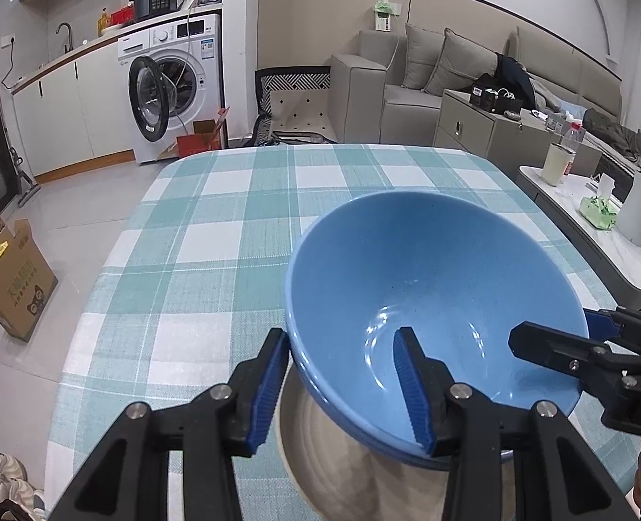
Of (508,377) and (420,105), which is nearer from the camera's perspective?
(508,377)

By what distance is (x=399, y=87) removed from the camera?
5.206ft

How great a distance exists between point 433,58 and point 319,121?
3.048ft

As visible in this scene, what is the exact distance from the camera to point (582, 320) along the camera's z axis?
11.4 centimetres

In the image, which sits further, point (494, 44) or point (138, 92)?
point (494, 44)

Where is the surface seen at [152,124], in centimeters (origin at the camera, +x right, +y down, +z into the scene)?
(-92.4, -72.8, 129.2)

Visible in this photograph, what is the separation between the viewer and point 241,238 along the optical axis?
13.70 inches

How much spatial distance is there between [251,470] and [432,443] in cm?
16.3

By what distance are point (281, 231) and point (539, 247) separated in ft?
0.919

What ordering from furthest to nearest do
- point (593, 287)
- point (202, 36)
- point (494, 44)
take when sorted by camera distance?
point (494, 44) > point (202, 36) > point (593, 287)

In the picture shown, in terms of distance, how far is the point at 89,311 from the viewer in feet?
0.830

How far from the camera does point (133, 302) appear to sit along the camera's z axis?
26.9 cm

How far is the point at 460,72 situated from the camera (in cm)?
136.0

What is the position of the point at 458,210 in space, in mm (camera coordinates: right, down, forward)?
(95, -35, 187)

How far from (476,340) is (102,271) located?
402mm

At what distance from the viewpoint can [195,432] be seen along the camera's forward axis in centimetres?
6.1

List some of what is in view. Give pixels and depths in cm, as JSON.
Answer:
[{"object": "blue bowls", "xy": [421, 285], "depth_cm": 20.0}, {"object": "beige plate", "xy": [369, 483], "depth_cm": 14.4}, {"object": "woven checked cloth", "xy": [210, 237], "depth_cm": 34.8}, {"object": "beige dish", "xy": [344, 492], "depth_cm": 13.9}]

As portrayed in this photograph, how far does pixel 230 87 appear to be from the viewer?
1.374 meters
